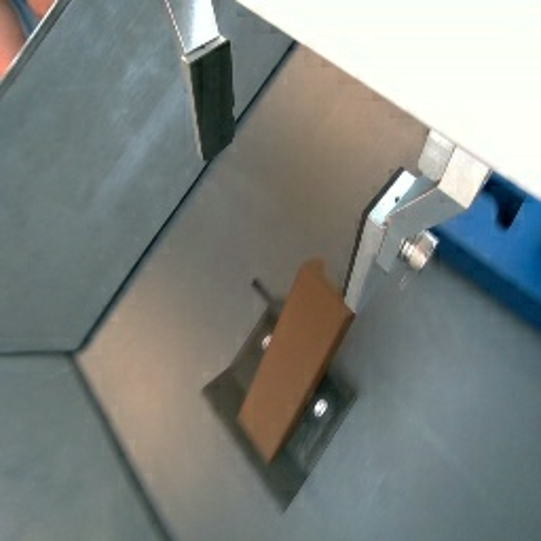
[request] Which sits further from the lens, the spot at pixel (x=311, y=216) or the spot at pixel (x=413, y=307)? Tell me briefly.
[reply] The more distant is the spot at pixel (x=311, y=216).
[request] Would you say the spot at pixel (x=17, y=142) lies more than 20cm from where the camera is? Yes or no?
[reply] yes
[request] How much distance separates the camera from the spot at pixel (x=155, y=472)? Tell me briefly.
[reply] Roughly 37.8cm.
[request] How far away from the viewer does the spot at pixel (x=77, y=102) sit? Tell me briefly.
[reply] Depth: 38.8cm.
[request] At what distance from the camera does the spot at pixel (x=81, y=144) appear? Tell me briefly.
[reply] Its depth is about 39.7cm.
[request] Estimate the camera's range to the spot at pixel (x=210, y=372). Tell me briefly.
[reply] Depth: 38.5cm.
